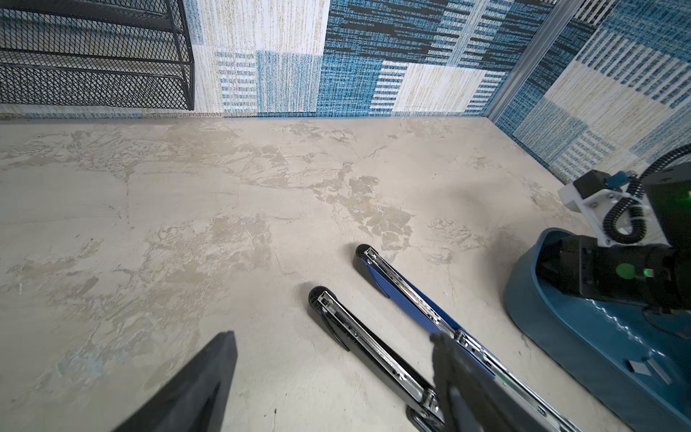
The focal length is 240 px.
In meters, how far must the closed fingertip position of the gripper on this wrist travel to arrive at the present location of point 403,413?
0.206

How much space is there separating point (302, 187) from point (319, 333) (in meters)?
0.207

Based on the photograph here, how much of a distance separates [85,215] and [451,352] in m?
0.398

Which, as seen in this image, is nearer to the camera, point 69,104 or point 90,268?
point 90,268

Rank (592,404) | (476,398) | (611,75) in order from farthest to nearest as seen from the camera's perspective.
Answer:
(611,75) > (592,404) > (476,398)

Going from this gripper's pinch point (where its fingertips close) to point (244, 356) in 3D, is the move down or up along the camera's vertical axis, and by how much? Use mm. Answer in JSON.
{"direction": "down", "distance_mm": 84}

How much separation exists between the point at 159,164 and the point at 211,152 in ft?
0.243

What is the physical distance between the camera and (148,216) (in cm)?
30.7

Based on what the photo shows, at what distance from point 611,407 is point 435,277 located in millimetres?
214

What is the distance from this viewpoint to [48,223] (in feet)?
0.911

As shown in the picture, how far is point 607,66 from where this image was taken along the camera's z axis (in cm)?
52.2

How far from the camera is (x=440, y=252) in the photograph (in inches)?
14.39

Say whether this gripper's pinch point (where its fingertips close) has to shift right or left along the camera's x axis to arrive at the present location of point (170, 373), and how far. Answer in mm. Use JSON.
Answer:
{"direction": "left", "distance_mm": 143}

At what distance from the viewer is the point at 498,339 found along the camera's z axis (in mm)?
298

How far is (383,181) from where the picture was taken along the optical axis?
44.0cm

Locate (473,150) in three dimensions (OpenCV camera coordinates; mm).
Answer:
(339, -130, 578)

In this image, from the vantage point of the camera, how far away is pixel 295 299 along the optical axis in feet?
0.916

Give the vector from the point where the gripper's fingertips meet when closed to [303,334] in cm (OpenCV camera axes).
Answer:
(-3.0, 7.5, 16.3)

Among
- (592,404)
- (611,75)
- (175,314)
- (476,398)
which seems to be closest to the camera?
(476,398)

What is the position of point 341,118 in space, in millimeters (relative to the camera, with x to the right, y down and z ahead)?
(22, -190, 547)

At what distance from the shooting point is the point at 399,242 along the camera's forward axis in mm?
361

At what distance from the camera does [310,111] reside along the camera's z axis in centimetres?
55.5

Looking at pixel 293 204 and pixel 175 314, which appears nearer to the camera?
pixel 175 314

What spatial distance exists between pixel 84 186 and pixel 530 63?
3.190 ft

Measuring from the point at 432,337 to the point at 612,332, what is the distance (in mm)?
279

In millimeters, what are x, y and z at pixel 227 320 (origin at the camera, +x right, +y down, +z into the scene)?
(-108, 110, 252)

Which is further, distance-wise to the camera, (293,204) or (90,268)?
(293,204)
